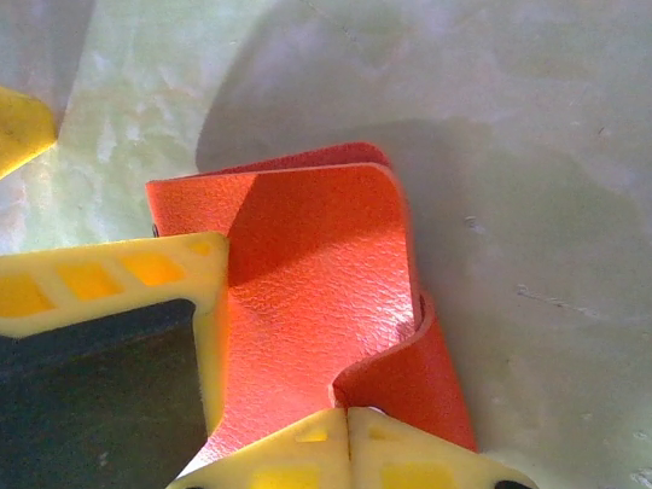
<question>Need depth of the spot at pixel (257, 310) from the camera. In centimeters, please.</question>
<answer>11.0 cm</answer>
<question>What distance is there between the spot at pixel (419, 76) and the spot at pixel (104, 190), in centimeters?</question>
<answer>11.2 cm</answer>
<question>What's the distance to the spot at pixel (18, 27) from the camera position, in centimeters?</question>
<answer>16.4 cm</answer>
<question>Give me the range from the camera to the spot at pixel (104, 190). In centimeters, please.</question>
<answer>15.4 cm</answer>
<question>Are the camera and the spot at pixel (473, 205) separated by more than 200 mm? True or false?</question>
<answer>false</answer>
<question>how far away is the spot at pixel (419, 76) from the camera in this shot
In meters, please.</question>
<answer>0.090 m</answer>
